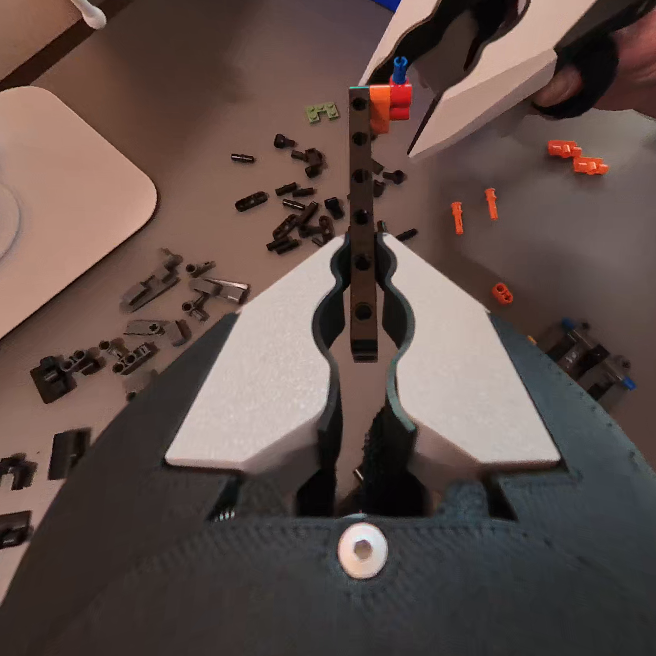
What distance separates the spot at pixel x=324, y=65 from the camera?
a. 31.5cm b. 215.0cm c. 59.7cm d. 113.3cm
a
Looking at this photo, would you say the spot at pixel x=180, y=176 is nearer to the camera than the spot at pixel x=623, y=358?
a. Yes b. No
b
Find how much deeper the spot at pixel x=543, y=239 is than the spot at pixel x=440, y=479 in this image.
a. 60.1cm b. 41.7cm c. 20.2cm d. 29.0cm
c
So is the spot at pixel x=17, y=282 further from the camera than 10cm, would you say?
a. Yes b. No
a
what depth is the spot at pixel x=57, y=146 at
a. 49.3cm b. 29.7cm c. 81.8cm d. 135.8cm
b
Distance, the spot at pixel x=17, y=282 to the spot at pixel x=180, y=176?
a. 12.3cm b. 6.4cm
a
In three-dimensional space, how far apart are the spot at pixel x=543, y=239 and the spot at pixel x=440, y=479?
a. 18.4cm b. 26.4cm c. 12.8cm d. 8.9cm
b
